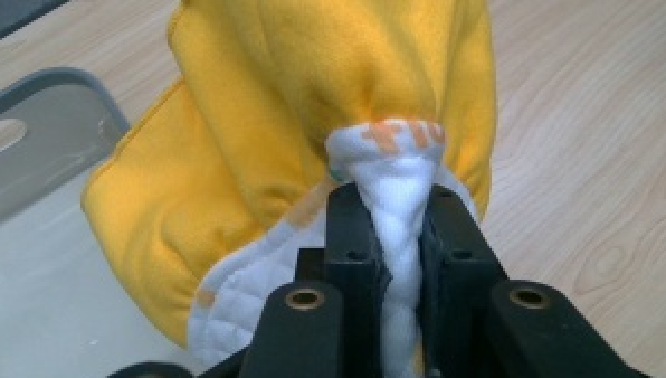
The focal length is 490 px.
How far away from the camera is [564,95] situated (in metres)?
0.36

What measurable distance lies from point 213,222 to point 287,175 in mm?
35

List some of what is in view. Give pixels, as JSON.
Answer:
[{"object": "yellow cloth", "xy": [336, 70]}]

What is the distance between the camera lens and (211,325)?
0.488 ft

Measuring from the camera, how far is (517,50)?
0.39m

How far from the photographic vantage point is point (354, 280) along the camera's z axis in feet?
0.26

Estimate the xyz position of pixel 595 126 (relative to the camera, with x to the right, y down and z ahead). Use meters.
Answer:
(0.192, -0.046, 0.351)

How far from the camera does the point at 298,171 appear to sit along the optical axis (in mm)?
123

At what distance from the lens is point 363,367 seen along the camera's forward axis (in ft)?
0.26

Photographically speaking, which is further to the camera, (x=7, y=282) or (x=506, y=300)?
(x=7, y=282)

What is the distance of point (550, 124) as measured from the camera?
1.162 ft

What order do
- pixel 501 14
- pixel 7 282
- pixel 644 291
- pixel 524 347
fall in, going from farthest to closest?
pixel 501 14 → pixel 7 282 → pixel 644 291 → pixel 524 347

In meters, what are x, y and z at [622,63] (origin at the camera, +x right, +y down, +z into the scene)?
(0.225, -0.097, 0.372)

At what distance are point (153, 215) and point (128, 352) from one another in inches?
7.08

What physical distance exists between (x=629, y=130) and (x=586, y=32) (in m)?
0.09

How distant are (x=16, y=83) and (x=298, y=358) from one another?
0.31 metres

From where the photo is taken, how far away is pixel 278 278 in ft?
0.41

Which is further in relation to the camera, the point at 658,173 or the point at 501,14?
the point at 501,14
